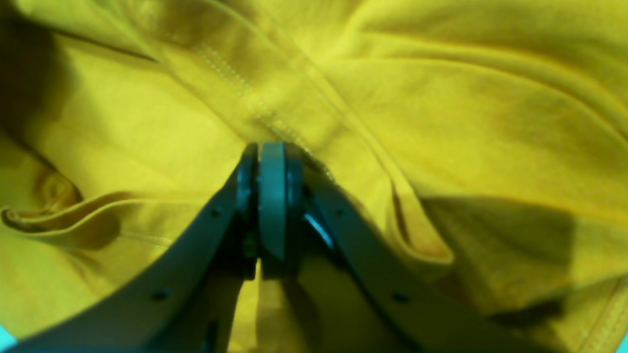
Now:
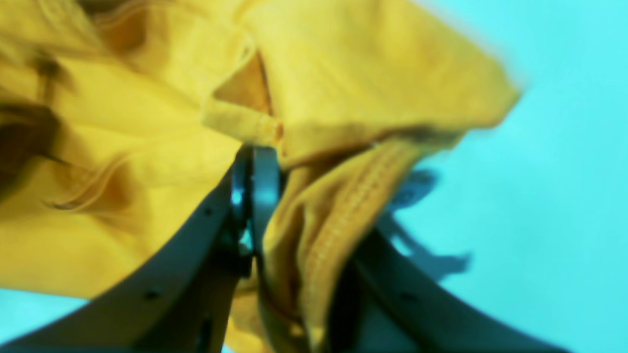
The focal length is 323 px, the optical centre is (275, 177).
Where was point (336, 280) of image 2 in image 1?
moved
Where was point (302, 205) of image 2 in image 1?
moved
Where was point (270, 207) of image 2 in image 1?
moved
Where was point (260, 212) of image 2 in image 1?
moved
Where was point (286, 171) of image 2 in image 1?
moved
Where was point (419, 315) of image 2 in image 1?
on the gripper
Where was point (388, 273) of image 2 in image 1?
on the gripper
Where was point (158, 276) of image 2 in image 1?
on the gripper
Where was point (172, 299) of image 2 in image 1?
on the gripper
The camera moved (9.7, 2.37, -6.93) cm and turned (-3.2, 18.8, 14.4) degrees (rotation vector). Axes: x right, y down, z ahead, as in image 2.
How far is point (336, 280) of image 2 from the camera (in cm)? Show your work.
In image 1: it moved, so can't triangulate
Depth ≈ 7.5 cm
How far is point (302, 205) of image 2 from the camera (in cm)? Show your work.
In image 1: it moved, so can't triangulate
Depth ≈ 8.4 cm
